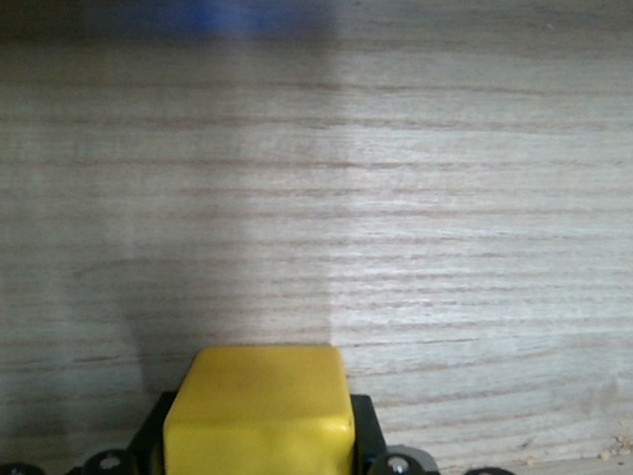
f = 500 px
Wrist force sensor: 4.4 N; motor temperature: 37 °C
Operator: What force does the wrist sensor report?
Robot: The wrist sensor reports a force of 4.4 N.
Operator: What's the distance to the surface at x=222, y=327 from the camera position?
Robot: 17 cm
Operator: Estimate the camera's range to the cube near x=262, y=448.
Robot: 12 cm
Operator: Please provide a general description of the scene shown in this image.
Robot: A yellow block with rounded edges is positioned at the bottom of the view, between the dark parts of a gripper. Behind it is a pale wood-grain surface, partly covered by shadow. A blurred blue patch is visible along the upper edge, and a few small crumbs lie near the lower right corner.
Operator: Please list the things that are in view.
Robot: Yellow block, black gripper parts, wood-grain surface, blue patch, crumbs
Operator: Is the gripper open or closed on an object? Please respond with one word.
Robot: Closed
